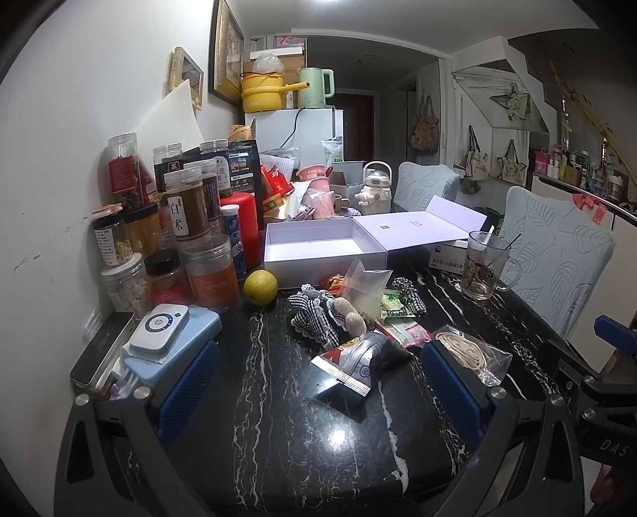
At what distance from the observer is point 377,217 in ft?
2.036

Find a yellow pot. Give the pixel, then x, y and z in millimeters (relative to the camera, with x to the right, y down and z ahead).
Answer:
(265, 91), at (-263, -832, 999)

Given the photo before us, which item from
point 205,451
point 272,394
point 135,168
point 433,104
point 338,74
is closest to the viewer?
point 205,451

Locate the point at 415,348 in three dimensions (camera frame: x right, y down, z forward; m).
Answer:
(0.130, 0.120, 0.296)

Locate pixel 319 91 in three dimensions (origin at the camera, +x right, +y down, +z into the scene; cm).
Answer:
(0.6, -88.2, 107.9)

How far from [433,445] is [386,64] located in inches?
122.80

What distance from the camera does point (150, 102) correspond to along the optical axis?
1.255 feet

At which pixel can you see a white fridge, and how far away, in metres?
(319,130), 1.158 metres

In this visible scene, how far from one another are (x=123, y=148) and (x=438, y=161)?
239.4cm

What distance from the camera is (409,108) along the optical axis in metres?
2.769

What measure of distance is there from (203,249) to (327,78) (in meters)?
1.220

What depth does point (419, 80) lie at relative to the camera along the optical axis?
2.024m

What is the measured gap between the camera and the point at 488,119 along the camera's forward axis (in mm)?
1728

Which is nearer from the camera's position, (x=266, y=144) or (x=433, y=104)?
(x=266, y=144)

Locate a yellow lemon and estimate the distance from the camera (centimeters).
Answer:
(261,287), 36.9 centimeters

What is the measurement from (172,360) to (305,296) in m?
0.196

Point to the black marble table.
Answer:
(286, 414)

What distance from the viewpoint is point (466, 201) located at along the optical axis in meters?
2.068

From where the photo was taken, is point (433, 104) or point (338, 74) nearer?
point (433, 104)

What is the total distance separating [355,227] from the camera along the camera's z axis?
610mm

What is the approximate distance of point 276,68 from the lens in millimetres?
940
